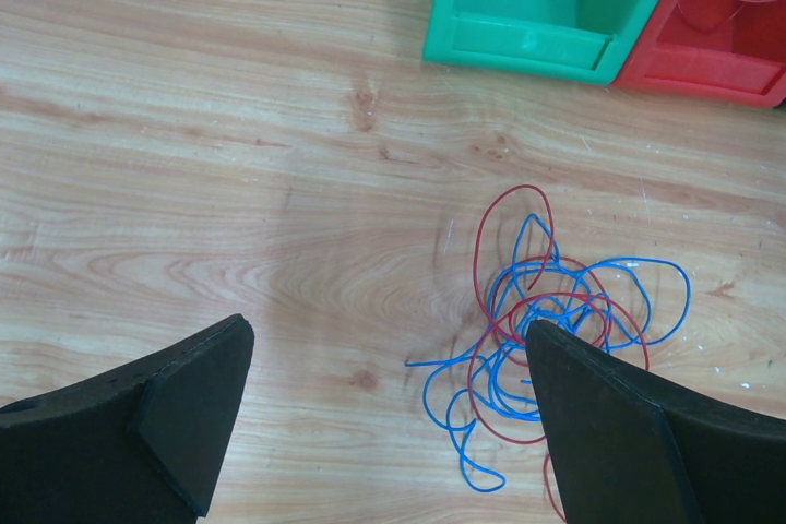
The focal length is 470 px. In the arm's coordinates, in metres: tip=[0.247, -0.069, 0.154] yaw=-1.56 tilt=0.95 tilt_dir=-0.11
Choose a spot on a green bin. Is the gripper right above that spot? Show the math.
Green bin: pixel (517, 39)
Spot straight below the gripper: (354, 310)
Gap right in the picture ≈ 0.086 m
Gap up in the picture ≈ 0.157 m
Picture right, in the arm's axes = (cos(yaw), sin(yaw)) = (cos(-1.56), sin(-1.56)) = (0.011, -1.000)
Picture up, in the arm's axes = (-sin(yaw), cos(yaw)) = (1.000, 0.011)
Move = gap right * picture right + gap up * picture up = 0.086 * (0.011, -1.000) + 0.157 * (1.000, 0.011) = (0.158, -0.084) m
Target = tip + move = (0.247, -0.069) + (0.158, -0.084) = (0.405, -0.153) m
Distance to move = sqrt(0.158^2 + (-0.084)^2) = 0.179 m
Lined up (within 0.02 m)? 0.179 >= 0.02, so no
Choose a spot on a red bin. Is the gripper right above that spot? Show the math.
Red bin: pixel (729, 60)
Spot straight below the gripper: (354, 310)
Gap right in the picture ≈ 0.222 m
Gap up in the picture ≈ 0.158 m
Picture right, in the arm's axes = (cos(yaw), sin(yaw)) = (cos(-1.56), sin(-1.56)) = (0.011, -1.000)
Picture up, in the arm's axes = (-sin(yaw), cos(yaw)) = (1.000, 0.011)
Move = gap right * picture right + gap up * picture up = 0.222 * (0.011, -1.000) + 0.158 * (1.000, 0.011) = (0.160, -0.220) m
Target = tip + move = (0.247, -0.069) + (0.160, -0.220) = (0.407, -0.289) m
Distance to move = sqrt(0.160^2 + (-0.220)^2) = 0.272 m
Lined up (within 0.02 m)? 0.272 >= 0.02, so no
